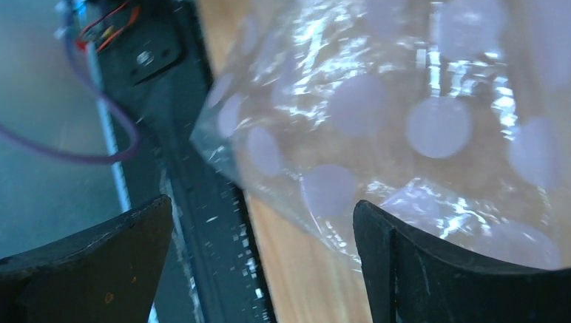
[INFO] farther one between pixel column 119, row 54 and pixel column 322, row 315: pixel column 119, row 54
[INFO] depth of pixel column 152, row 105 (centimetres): 29
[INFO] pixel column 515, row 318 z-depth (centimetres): 5
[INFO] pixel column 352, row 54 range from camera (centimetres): 22
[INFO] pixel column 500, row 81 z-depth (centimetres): 18
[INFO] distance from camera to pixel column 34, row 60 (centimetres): 36
